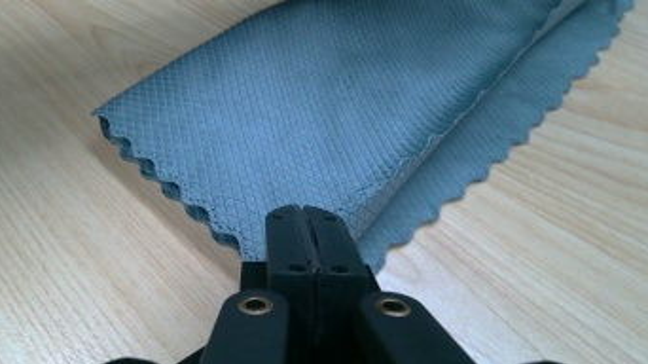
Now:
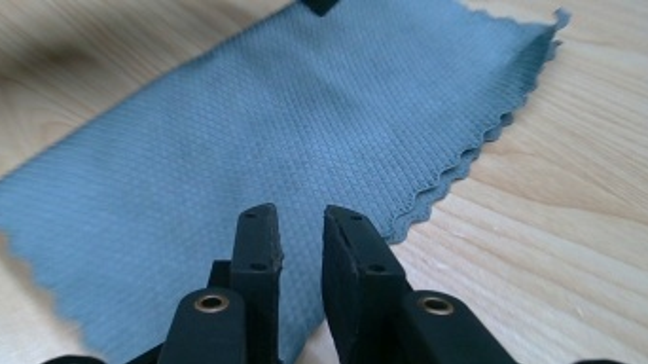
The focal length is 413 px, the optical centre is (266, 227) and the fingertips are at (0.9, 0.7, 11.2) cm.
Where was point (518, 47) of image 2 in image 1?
out of view
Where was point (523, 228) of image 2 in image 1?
[624, 150]
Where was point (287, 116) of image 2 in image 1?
[375, 54]
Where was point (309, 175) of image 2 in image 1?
[403, 103]
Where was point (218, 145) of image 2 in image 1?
[313, 74]
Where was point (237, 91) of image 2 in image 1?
[327, 30]
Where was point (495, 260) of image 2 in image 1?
[599, 178]
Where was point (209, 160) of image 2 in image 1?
[306, 86]
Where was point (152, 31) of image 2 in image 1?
out of view
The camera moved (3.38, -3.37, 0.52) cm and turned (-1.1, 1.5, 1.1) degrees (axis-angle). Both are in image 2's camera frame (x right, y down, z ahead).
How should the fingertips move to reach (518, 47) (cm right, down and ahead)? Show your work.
In image 1: out of view, so can't triangulate
Depth ≈ 20.5 cm
Right of the camera = (x − centre x) × depth ÷ focal length = (518 − 266) × 20.5 ÷ 413 = 12.5 cm
Down from the camera = (y − centre y) × depth ÷ focal length = (47 − 227) × 20.5 ÷ 413 = -8.9 cm
Offset = (right, down, depth) − fingertips = (12.5, -8.9, 20.5) − (0.9, 0.7, 11.2) = (11.6, -9.6, 9.3) cm
Would the fingertips close on that exact spot? no
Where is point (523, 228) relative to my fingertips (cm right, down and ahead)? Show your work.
In image 1: (624, 150)
Lens distortion: small
Corrected for the turn = (624, 150) rotated by (1.1, -1.5, -1.1) degrees = (605, 137)
Parallax in y = 137 − 228 = -91 px
Pixels from centre = 137 − 227 = -90 px
Depth = (focal length × move down − pixels from centre × move ahead) ÷ parallax = (413 × (-3.37) − (-90) × 0.52) ÷ (-91) = (-1391.81 − (-46.8)) ÷ (-91) = -1345.01 ÷ (-91) = 14.8 cm
Right of the camera = (x − centre x) × depth ÷ focal length = (523 − 266) × 14.8 ÷ 413 = 9.2 cm
Down from the camera = (y − centre y) × depth ÷ focal length = (228 − 227) × 14.8 ÷ 413 = 0.0 cm
Offset = (right, down, depth) − fingertips = (9.2, 0.0, 14.8) − (0.9, 0.7, 11.2) = (8.3, -0.7, 3.6) cm
Would the fingertips close on that exact spot? no
